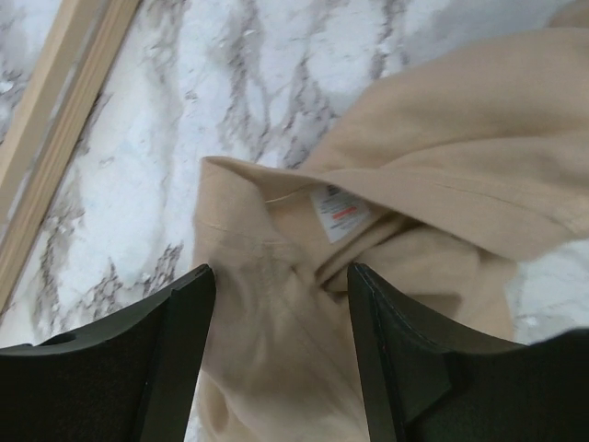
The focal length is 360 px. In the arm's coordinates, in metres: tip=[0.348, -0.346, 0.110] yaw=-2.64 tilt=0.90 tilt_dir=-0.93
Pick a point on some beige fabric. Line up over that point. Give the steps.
Beige fabric: at (463, 147)
Where the gripper would land: (287, 267)
Offset right in the image ≈ 0.080 m
Offset up in the image ≈ 0.054 m
Image right, in the arm's axes = (cos(yaw), sin(yaw)) = (cos(-2.64), sin(-2.64)) = (-0.877, -0.481)
Image up, in the arm's axes = (-sin(yaw), cos(yaw)) = (0.481, -0.877)
Move = offset right · image right + offset up · image up = 0.080 · (-0.877, -0.481) + 0.054 · (0.481, -0.877) = (-0.044, -0.086) m
Goal = tip + move = (0.348, -0.346) + (-0.044, -0.086) = (0.304, -0.432) m
Length of the move = √((-0.044)² + (-0.086)²) = 0.097 m
Lined up already (within 0.02 m)? 0.097 ≥ 0.02, so no
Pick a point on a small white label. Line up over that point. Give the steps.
Small white label: at (342, 211)
Where the gripper would land: (287, 267)
Offset right in the image ≈ 0.025 m
Offset up in the image ≈ 0.026 m
Image right, in the arm's axes = (cos(yaw), sin(yaw)) = (cos(-2.64), sin(-2.64)) = (-0.877, -0.481)
Image up, in the arm's axes = (-sin(yaw), cos(yaw)) = (0.481, -0.877)
Move = offset right · image right + offset up · image up = 0.025 · (-0.877, -0.481) + 0.026 · (0.481, -0.877) = (-0.009, -0.035) m
Goal = tip + move = (0.348, -0.346) + (-0.009, -0.035) = (0.339, -0.381) m
Length of the move = √((-0.009)² + (-0.035)²) = 0.036 m
Lined up already (within 0.02 m)? 0.036 ≥ 0.02, so no
